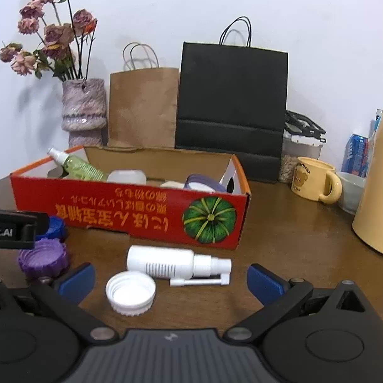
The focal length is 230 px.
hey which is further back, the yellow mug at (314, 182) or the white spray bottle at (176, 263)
I think the yellow mug.
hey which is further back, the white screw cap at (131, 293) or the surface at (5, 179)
I think the surface at (5, 179).
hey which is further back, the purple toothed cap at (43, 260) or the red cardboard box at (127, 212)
I think the red cardboard box.
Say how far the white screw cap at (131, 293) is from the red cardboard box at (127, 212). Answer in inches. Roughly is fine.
About 4 in.
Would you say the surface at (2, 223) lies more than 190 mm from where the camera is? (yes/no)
no
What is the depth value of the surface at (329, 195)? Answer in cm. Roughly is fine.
The depth is 43 cm.
